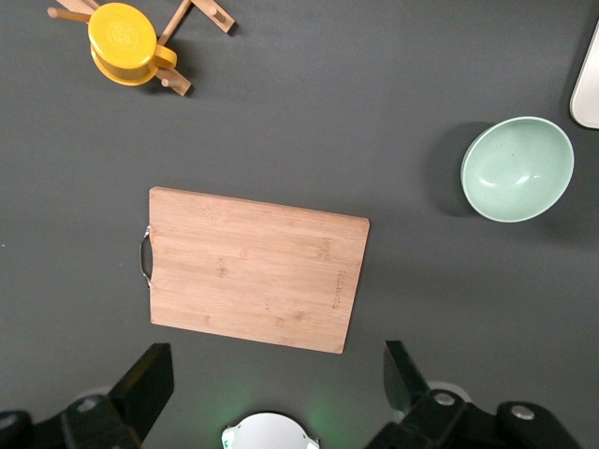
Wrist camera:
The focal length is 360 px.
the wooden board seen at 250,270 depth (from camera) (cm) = 56.8
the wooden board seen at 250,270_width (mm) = 324
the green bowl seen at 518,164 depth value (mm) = 493
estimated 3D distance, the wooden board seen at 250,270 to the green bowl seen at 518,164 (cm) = 41.5
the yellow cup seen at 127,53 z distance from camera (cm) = 39.3
